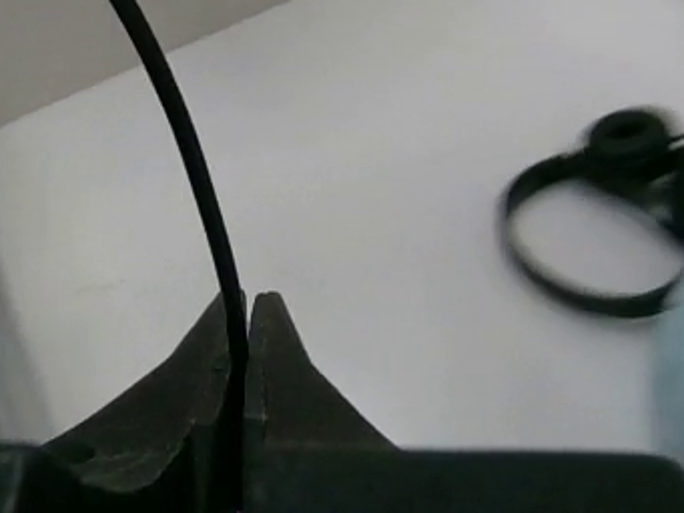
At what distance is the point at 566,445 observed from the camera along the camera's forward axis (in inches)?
19.78

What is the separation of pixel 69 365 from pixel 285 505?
0.584m

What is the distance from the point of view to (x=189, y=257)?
24.86 inches

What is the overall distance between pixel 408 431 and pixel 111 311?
247 millimetres

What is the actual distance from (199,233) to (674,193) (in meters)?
0.361

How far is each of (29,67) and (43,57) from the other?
17 mm

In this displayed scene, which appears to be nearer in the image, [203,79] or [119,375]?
[119,375]

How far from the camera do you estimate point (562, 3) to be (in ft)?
2.595

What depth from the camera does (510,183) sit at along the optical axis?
618 millimetres

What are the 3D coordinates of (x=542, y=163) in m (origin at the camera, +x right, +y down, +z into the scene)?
(0.155, -0.073, 0.624)

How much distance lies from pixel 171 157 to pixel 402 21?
0.920 feet

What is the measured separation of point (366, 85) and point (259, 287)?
0.248m

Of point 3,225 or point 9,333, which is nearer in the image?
point 9,333

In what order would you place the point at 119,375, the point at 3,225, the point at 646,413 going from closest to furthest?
the point at 646,413 < the point at 119,375 < the point at 3,225

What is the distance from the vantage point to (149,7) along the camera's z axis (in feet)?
2.513

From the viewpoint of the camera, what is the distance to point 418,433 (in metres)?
0.518

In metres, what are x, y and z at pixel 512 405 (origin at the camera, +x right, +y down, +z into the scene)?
(0.109, 0.095, 0.523)

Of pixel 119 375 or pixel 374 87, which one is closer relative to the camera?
pixel 119 375

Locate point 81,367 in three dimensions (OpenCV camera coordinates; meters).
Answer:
(-0.193, 0.082, 0.576)

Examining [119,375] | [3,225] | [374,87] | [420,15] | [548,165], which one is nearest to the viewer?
[119,375]

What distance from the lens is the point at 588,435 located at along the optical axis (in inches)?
19.91

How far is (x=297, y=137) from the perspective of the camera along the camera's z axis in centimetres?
70.7

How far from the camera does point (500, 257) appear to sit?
600mm
